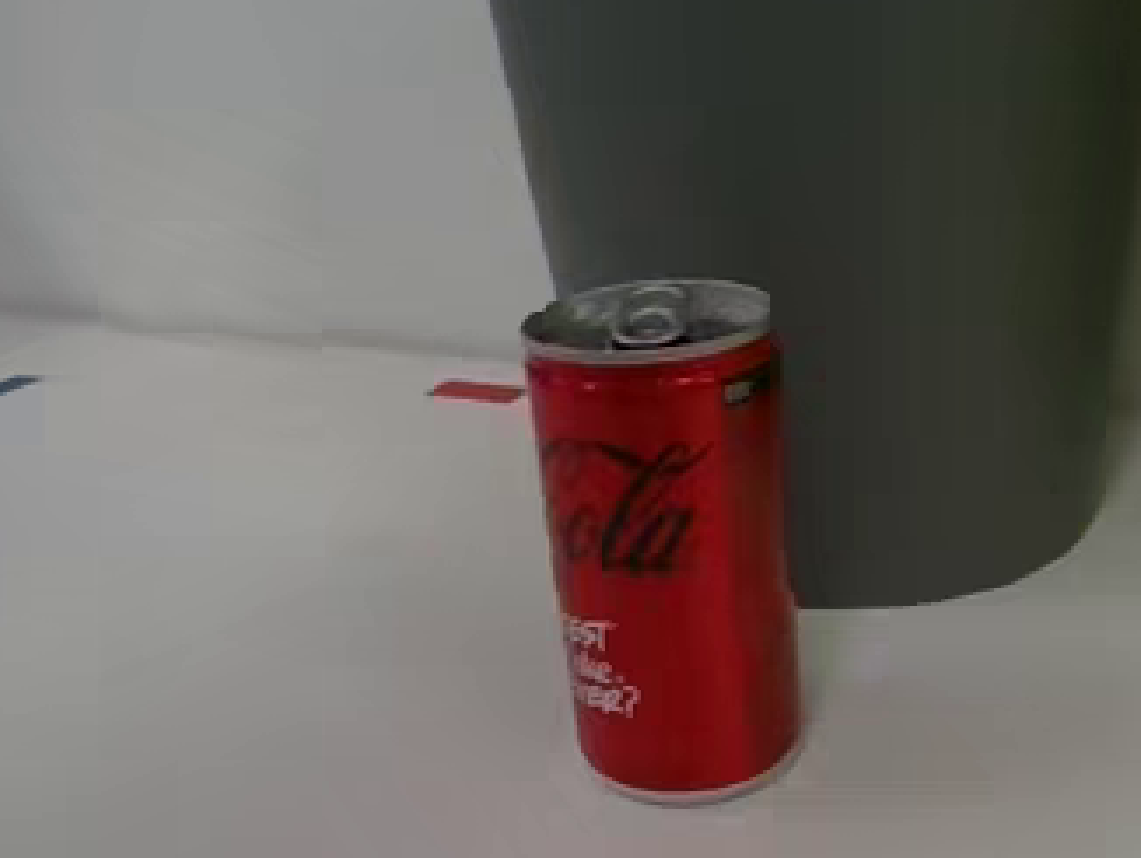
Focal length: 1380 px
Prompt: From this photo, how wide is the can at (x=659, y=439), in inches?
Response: Roughly 1.8 in.

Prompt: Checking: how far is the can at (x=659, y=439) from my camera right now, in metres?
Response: Roughly 0.262 m.

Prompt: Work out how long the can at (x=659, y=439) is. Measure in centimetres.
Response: Roughly 11.3 cm.

